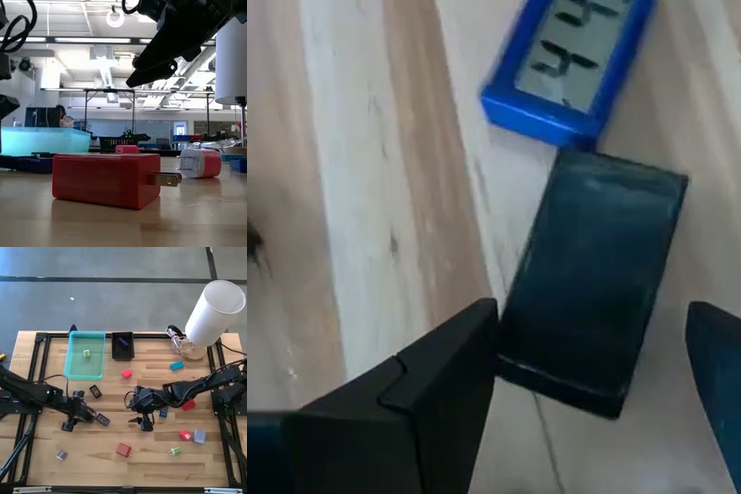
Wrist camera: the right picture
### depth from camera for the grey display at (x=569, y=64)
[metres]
0.124

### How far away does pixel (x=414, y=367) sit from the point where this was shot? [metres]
0.073

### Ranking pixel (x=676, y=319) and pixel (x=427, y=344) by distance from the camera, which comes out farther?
pixel (x=676, y=319)

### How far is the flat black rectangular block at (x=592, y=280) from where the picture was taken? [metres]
0.105

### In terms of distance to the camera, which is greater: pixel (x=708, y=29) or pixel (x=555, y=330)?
pixel (x=708, y=29)

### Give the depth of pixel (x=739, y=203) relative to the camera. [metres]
0.121

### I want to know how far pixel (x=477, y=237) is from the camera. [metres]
0.132

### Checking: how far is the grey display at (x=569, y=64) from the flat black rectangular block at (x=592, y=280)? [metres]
0.062

